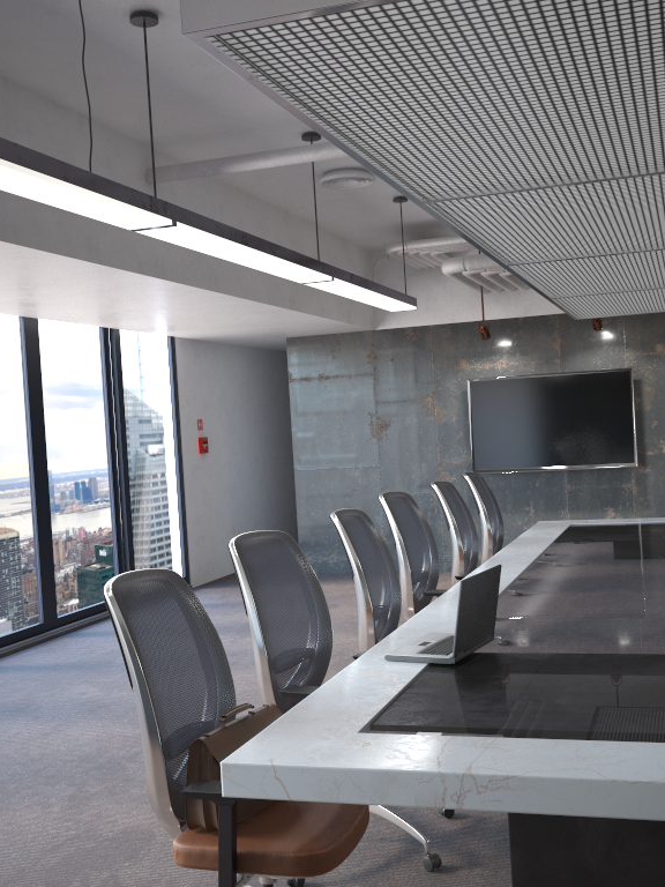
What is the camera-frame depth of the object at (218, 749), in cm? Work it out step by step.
Edge pixels: (276, 706), (188, 828)
Physical span parallel to the image plane ~ 43.4 cm
Span in pixels = sqrt((276 - 188)**2 + (828 - 706)**2) = 150 px
Focal length ~ 1020 px
Distance = focal length * physical span / span in pixels = 1020 * 43.4 / 150 = 295.1 cm
